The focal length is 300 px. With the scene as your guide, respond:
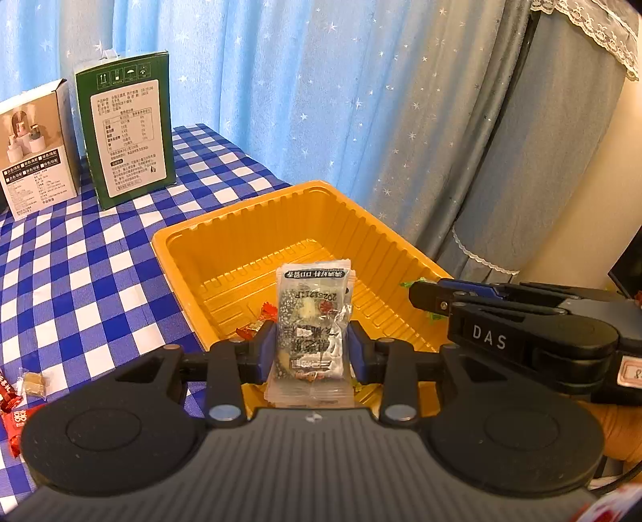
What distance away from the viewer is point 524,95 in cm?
69.6

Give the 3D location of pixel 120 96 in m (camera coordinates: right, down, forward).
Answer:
(-0.234, -0.191, 0.273)

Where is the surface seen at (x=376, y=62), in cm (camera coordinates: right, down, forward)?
(17.9, -53.9, 71.1)

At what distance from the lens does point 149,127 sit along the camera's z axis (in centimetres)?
33.0

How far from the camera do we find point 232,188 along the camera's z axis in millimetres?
414

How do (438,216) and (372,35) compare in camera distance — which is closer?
(372,35)

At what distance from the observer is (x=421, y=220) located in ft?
3.837

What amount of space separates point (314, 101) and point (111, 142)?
21.98 inches

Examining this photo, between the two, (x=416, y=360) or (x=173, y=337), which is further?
(x=173, y=337)

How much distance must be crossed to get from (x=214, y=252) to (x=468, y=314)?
0.784 ft

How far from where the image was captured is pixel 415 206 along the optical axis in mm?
1135

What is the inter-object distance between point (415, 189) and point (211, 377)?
1144 millimetres

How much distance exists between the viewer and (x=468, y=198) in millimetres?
1075

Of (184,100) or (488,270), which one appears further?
(488,270)

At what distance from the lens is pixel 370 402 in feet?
0.750

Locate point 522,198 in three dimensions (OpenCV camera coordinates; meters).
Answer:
(0.726, -0.190, 0.844)

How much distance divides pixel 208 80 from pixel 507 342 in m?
0.705

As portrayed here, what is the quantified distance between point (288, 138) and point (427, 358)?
0.790 meters

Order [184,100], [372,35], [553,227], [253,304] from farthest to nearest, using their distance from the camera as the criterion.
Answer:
[553,227], [372,35], [184,100], [253,304]

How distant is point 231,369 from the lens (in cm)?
8.0

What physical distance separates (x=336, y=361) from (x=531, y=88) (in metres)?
1.040

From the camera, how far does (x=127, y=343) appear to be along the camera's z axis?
22.7cm

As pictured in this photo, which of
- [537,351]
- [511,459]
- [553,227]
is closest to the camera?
[511,459]
